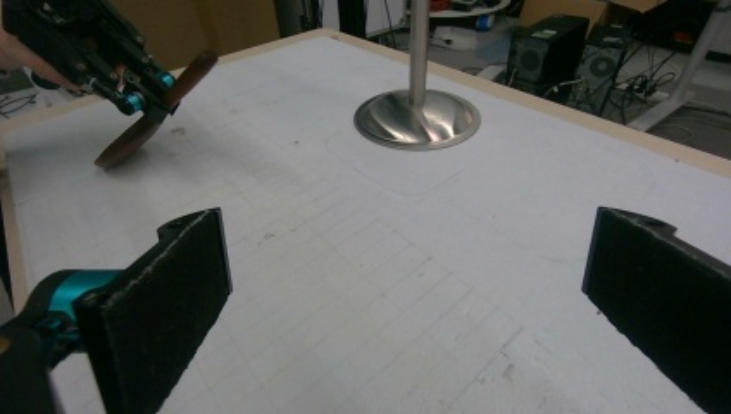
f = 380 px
distance camera pixel x=266, y=202
Answer in meters.
Answer:
0.34 metres.
Tell me the distance between pixel x=402, y=345 and pixel x=266, y=202. Answer in meters.
Answer:
0.18 metres.
How long would a straight line from pixel x=76, y=366 to pixel x=42, y=250 be? Answer in meters.
Answer:
0.14 metres.
Estimate, in the real 3D scene, the distance from pixel x=504, y=204 to pixel x=166, y=112. Answer in meters.
Answer:
0.31 metres.
Which object has the greater depth, pixel x=166, y=112 or pixel x=402, y=345?
Answer:
Pixel x=166, y=112.
